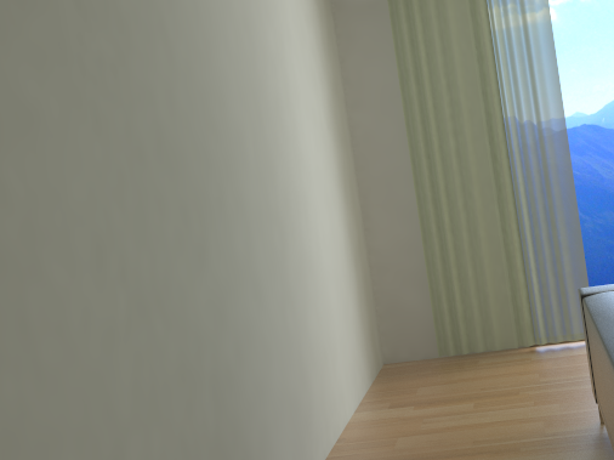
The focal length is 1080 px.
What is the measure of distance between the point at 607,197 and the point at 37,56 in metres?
11.1

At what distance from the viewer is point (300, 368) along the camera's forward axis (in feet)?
15.6

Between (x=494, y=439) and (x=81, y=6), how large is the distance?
2927 mm

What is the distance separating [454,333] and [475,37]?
1.92 metres

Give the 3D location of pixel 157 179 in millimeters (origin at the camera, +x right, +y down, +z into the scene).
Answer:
(-445, -153, 3241)

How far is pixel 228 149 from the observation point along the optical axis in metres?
4.08

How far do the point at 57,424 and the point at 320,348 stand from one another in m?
2.92

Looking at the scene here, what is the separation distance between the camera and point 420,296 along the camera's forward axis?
23.3ft

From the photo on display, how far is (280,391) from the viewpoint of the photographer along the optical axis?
14.3 feet

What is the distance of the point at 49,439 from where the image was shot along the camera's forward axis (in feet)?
7.71

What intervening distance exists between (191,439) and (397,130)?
4.13 m

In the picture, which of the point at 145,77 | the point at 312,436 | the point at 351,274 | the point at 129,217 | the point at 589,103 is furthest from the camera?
the point at 589,103

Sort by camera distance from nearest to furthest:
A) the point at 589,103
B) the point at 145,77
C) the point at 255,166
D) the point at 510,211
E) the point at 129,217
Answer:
1. the point at 129,217
2. the point at 145,77
3. the point at 255,166
4. the point at 510,211
5. the point at 589,103

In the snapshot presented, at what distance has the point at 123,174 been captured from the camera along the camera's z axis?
2.98 m

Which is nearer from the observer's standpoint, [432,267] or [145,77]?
[145,77]

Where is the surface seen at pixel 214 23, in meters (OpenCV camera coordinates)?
(-0.35, -0.79, 4.11)

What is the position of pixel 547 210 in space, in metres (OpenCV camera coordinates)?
(1.54, -0.12, 6.80)

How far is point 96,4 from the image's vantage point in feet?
9.66

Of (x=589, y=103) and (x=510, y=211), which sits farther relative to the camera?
(x=589, y=103)

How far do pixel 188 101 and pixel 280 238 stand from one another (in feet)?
3.94

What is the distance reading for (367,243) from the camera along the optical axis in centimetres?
715

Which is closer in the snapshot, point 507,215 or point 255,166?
point 255,166

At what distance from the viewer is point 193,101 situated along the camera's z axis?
371cm
